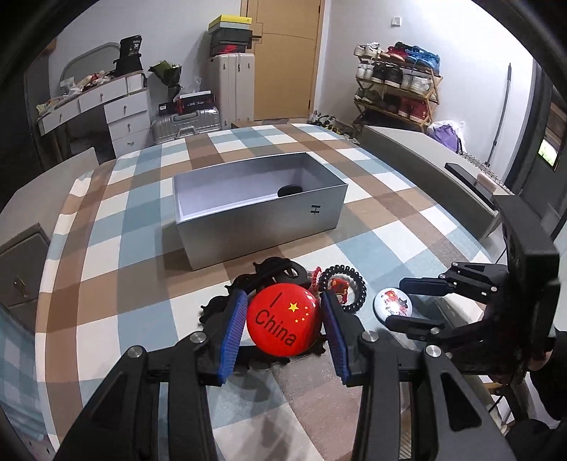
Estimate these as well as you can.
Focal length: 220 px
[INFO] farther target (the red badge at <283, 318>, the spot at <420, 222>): The spot at <420, 222>
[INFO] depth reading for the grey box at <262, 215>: 20.5 centimeters
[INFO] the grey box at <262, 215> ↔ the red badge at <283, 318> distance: 11.8 centimeters
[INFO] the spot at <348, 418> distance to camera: 12.2 centimeters
